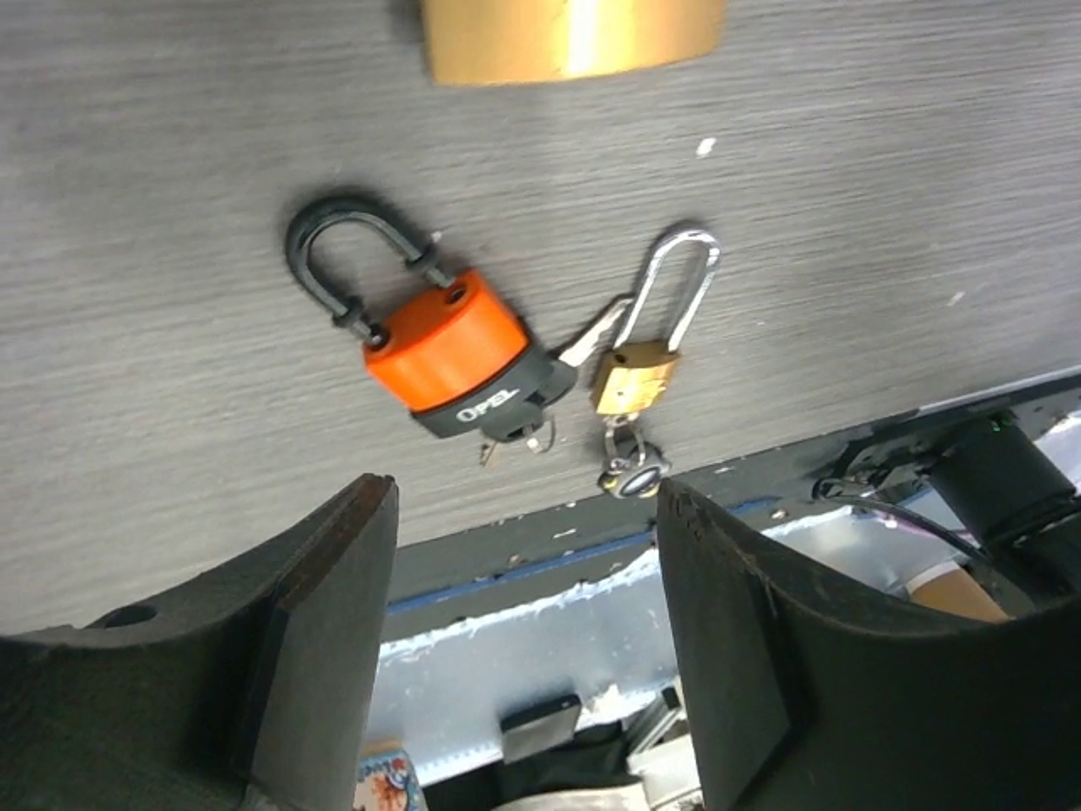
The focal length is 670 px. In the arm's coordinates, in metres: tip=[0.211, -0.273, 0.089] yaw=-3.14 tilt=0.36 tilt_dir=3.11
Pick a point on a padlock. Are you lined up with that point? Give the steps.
Padlock: at (635, 372)
Spot straight below the gripper: (455, 322)
Offset right in the image ≈ 0.065 m
Offset up in the image ≈ -0.051 m
Image right, in the arm's axes = (cos(yaw), sin(yaw)) = (cos(-3.14), sin(-3.14)) = (-1.000, -0.002)
Image up, in the arm's axes = (-sin(yaw), cos(yaw)) = (0.002, -1.000)
Move = offset right · image right + offset up · image up = 0.065 · (-1.000, -0.002) + (-0.051) · (0.002, -1.000) = (-0.065, 0.051) m
Target = tip + move = (0.211, -0.273) + (-0.065, 0.051) = (0.146, -0.222) m
Length of the move = √((-0.065)² + 0.051²) = 0.083 m
Lined up (within 0.02 m)? 0.083 ≥ 0.02, so no
